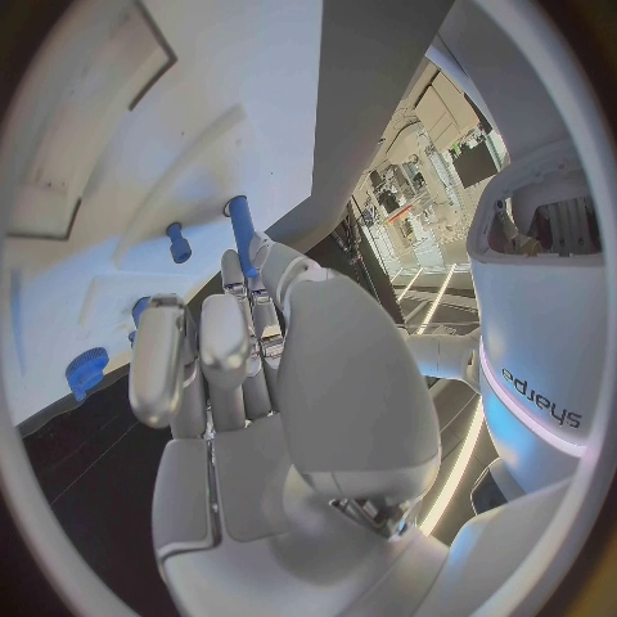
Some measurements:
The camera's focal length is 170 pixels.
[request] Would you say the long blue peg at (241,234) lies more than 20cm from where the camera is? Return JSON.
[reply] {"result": false}
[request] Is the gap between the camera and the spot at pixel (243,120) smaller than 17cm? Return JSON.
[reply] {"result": true}
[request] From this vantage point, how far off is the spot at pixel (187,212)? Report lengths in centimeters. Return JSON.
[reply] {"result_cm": 9.4}
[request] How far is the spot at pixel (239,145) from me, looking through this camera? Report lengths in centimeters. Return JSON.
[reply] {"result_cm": 8.3}
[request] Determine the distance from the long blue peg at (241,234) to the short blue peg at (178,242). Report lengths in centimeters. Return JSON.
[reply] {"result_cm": 4.5}
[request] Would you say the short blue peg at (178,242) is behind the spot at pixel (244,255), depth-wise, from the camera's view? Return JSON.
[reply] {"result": false}
